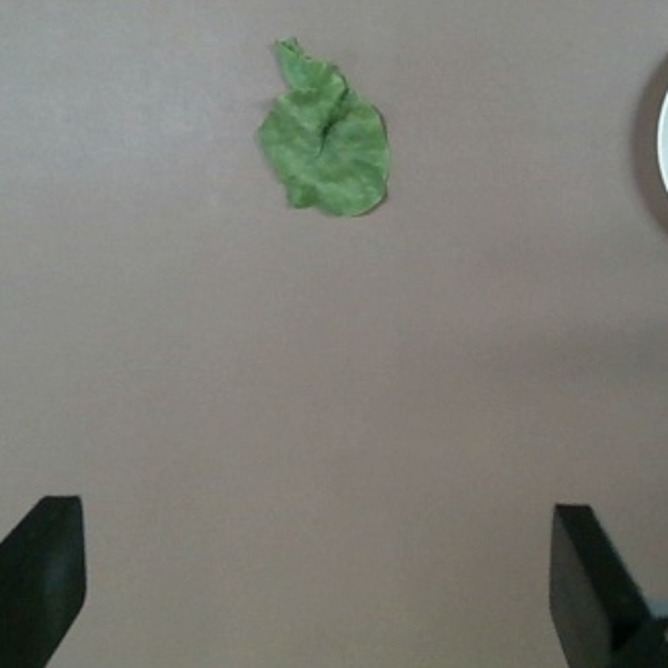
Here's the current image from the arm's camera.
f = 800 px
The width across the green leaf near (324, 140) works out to 9.6 cm.
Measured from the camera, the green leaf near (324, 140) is 62.8 cm away.
